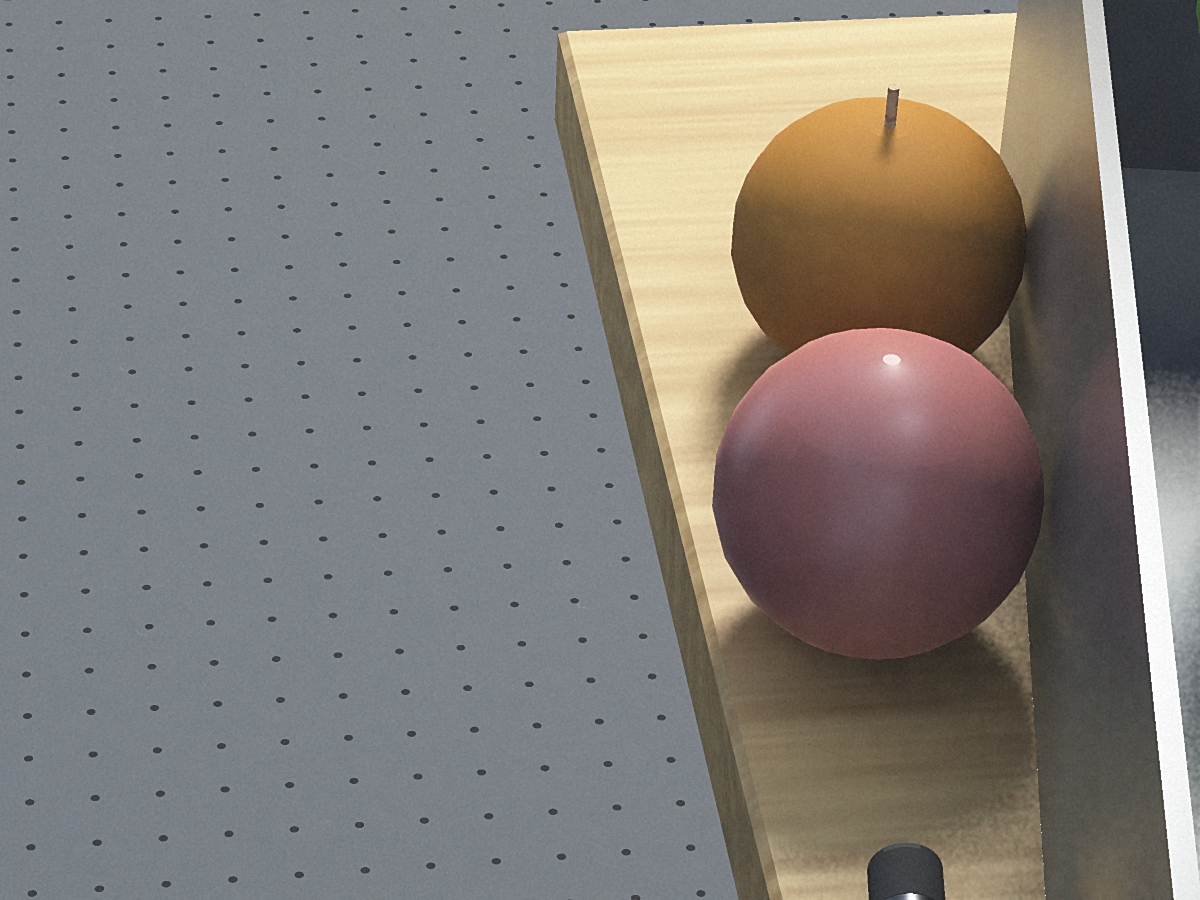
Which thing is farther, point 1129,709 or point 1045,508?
point 1045,508

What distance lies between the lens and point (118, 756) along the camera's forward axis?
1757 millimetres

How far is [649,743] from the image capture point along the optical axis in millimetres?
1778

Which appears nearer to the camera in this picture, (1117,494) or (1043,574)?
(1117,494)

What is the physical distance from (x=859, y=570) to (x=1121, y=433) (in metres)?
0.10

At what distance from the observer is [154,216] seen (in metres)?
2.11

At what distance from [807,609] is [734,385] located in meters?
0.11

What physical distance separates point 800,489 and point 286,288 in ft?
4.44

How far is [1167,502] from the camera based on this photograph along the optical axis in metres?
0.81

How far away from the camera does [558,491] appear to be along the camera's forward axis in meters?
1.93

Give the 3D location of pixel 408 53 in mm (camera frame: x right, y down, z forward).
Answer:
(-115, -239, 2258)

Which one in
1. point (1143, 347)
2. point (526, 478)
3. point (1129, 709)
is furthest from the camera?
point (526, 478)

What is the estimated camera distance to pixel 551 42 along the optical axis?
7.462ft

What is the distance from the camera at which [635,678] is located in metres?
1.81

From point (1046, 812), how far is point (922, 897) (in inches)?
1.60

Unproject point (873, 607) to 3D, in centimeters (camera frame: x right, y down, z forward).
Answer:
(5.3, 3.1, 73.2)

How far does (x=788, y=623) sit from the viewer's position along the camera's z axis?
74.7 cm

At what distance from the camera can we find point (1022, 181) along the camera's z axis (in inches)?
33.48

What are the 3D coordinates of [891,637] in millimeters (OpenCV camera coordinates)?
(57, 37, 739)

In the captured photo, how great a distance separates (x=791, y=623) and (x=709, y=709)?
3.7 cm

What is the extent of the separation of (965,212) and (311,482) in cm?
114.4

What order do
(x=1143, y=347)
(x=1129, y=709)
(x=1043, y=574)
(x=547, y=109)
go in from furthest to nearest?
(x=547, y=109), (x=1143, y=347), (x=1043, y=574), (x=1129, y=709)

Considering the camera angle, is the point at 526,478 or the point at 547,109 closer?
the point at 526,478
